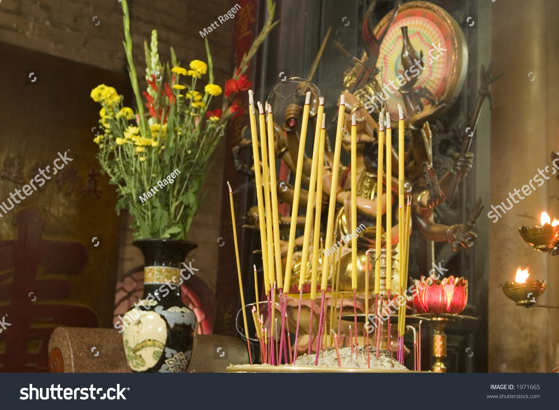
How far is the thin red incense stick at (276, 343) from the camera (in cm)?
78.8
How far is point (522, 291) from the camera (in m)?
1.44
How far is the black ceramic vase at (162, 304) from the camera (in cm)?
150.6
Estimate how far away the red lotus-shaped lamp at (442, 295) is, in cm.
152.2
